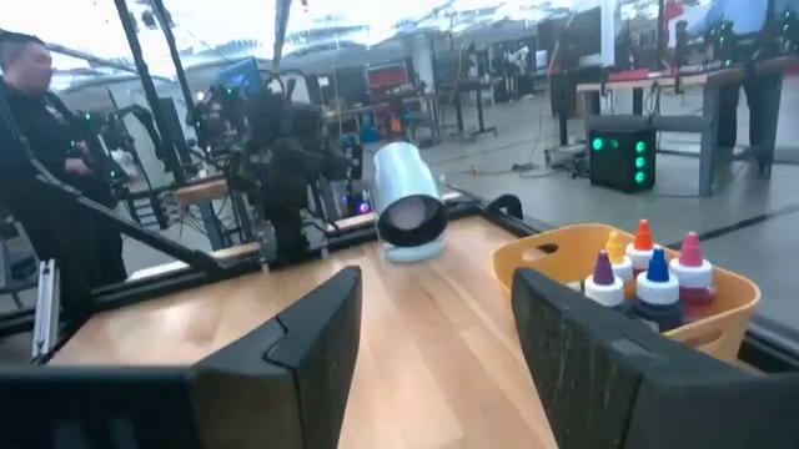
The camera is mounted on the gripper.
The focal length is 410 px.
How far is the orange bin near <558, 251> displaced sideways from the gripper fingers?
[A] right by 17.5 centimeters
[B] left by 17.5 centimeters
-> [A] right by 17.5 centimeters
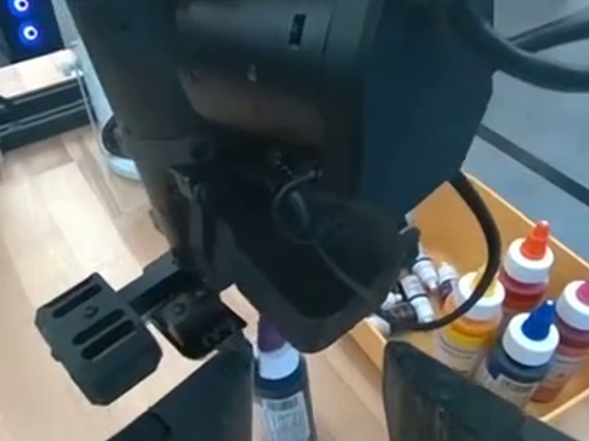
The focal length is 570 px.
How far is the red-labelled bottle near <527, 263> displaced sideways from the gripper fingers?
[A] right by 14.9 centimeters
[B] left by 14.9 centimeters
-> [A] right by 14.9 centimeters
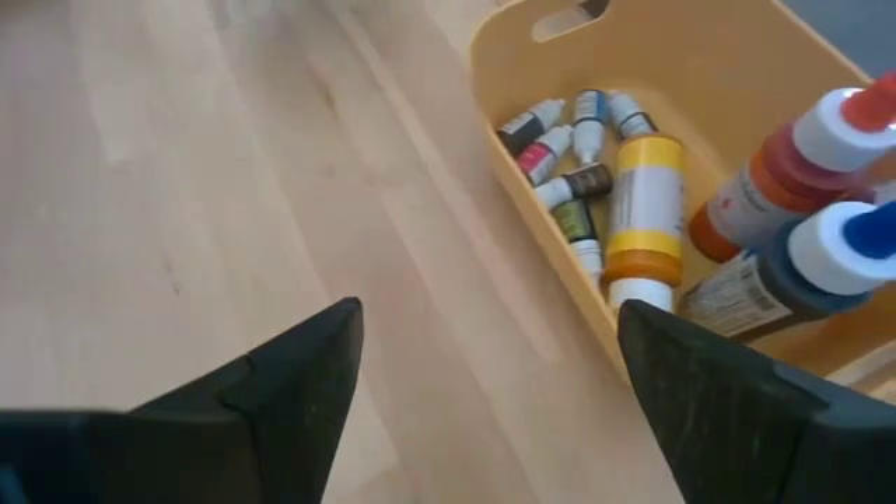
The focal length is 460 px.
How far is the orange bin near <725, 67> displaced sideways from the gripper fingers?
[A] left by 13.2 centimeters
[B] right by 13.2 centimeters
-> [B] right by 13.2 centimeters
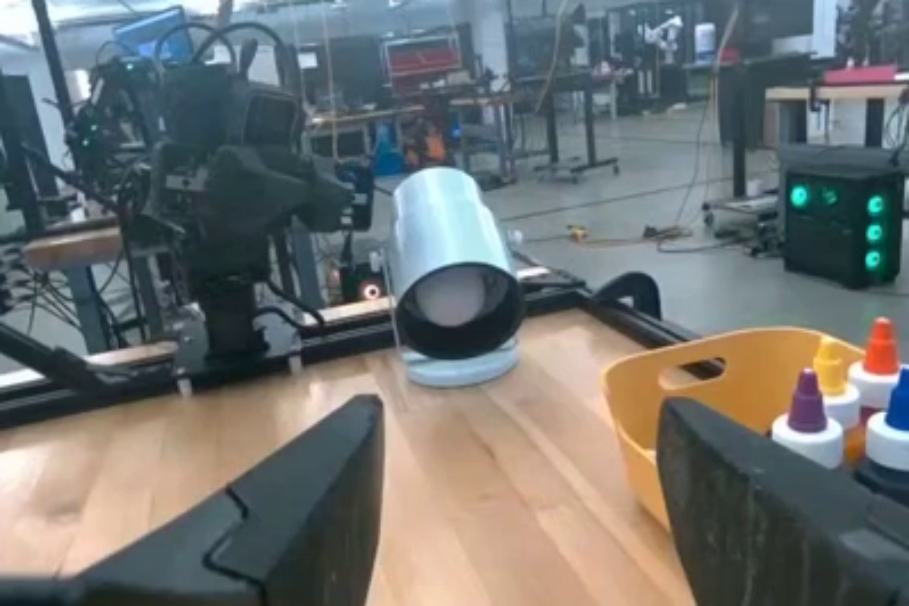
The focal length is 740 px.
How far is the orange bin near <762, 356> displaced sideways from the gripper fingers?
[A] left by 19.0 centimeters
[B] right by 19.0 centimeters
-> [B] right by 19.0 centimeters
